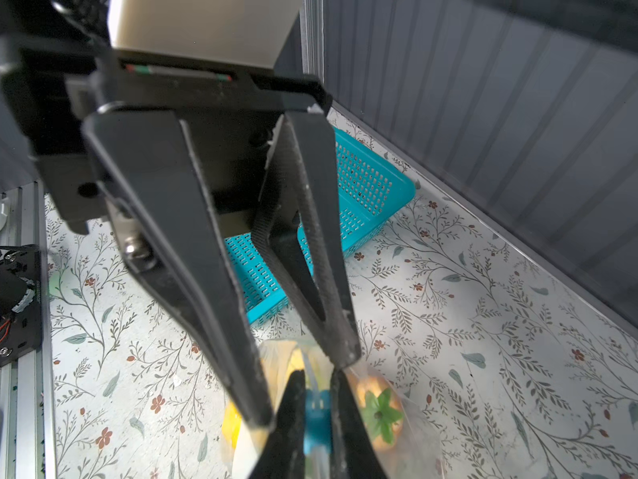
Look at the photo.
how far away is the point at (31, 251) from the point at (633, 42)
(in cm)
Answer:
92.1
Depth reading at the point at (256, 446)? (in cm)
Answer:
11.6
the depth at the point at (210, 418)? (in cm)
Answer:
34.5
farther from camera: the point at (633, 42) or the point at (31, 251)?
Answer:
point at (31, 251)
